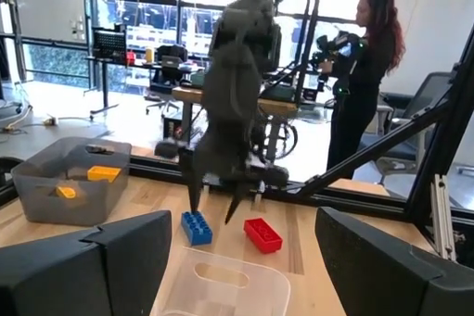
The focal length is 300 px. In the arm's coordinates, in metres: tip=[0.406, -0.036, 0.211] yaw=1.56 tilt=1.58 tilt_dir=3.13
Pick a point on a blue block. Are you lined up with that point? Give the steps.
Blue block: at (197, 230)
Spot straight below the gripper: below the image
Offset right in the image: about -0.014 m
Offset up in the image: about 0.302 m
Image right, in the arm's axes = (cos(yaw), sin(yaw)) = (cos(1.56), sin(1.56)) = (0.011, 1.000)
Image up, in the arm's axes = (-sin(yaw), cos(yaw)) = (-1.000, 0.011)
Move = offset right * image right + offset up * image up = -0.014 * (0.011, 1.000) + 0.302 * (-1.000, 0.011) = (-0.302, -0.011) m
New position = tip + move = (0.406, -0.036) + (-0.302, -0.011) = (0.104, -0.047) m
Distance to move = sqrt((-0.302)^2 + (-0.011)^2) = 0.302 m
Lined up (within 0.02 m)? 0.302 >= 0.02, so no
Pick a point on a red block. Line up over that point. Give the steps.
Red block: at (261, 233)
Spot straight below the gripper: below the image
Offset right in the image: about 0.086 m
Offset up in the image: about 0.316 m
Image right, in the arm's axes = (cos(yaw), sin(yaw)) = (cos(1.56), sin(1.56)) = (0.011, 1.000)
Image up, in the arm's axes = (-sin(yaw), cos(yaw)) = (-1.000, 0.011)
Move = offset right * image right + offset up * image up = 0.086 * (0.011, 1.000) + 0.316 * (-1.000, 0.011) = (-0.315, 0.089) m
New position = tip + move = (0.406, -0.036) + (-0.315, 0.089) = (0.091, 0.053) m
Distance to move = sqrt((-0.315)^2 + 0.089^2) = 0.327 m
Already lined up (within 0.02 m)? 0.327 >= 0.02, so no
